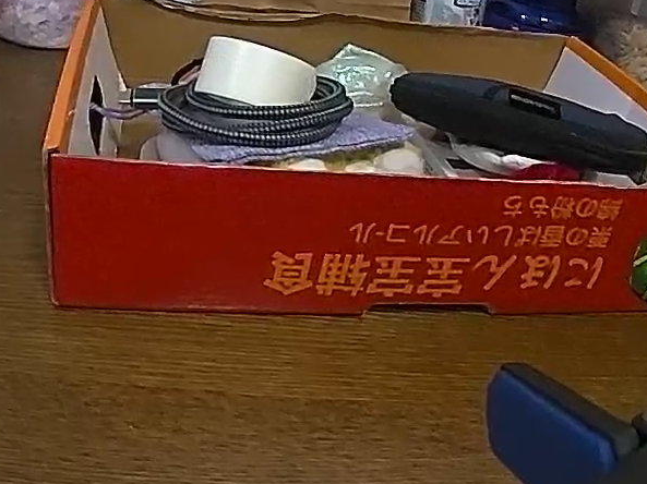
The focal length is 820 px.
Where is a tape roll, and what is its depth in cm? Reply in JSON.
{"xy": [237, 70], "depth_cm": 34.9}
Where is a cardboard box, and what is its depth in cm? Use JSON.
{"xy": [134, 232], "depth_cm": 31.0}
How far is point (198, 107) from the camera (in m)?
0.354
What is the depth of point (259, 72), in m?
0.349
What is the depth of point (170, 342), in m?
0.316
